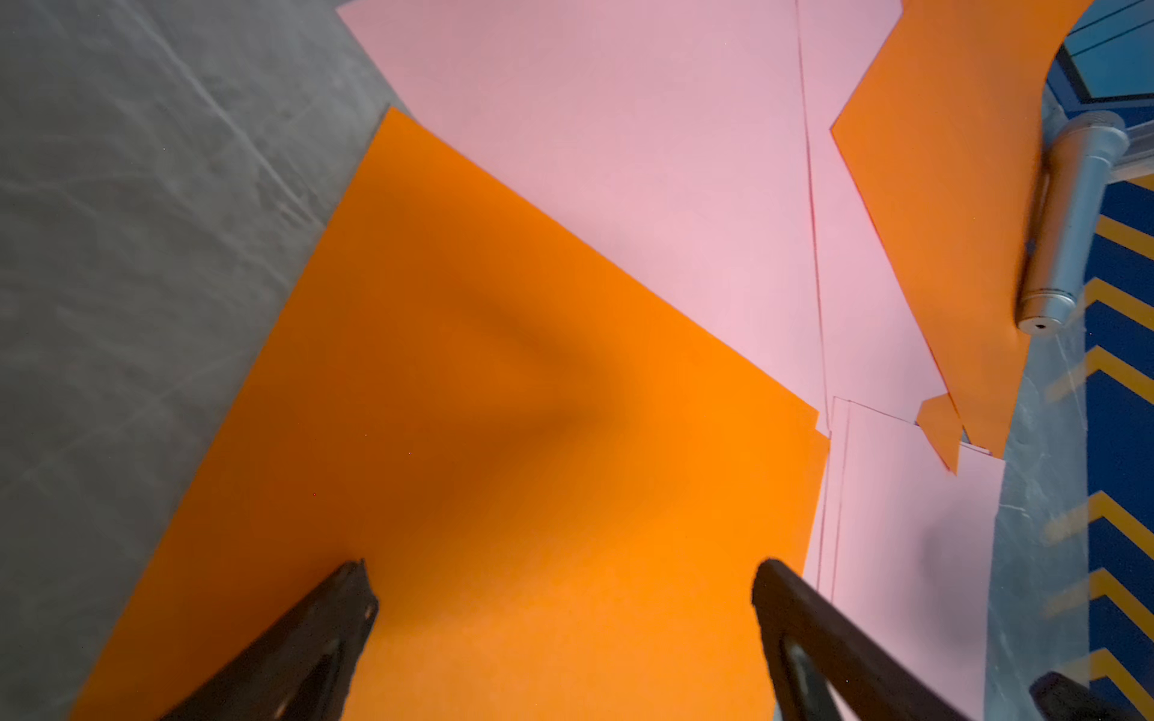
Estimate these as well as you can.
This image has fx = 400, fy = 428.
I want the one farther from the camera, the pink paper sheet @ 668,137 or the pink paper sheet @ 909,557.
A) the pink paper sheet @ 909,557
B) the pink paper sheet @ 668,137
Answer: A
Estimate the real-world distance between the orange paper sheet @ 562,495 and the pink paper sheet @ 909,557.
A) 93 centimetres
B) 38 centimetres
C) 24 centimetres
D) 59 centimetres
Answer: C
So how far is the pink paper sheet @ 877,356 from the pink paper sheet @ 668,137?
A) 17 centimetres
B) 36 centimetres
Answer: A
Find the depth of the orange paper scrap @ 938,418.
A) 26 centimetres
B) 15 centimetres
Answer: A
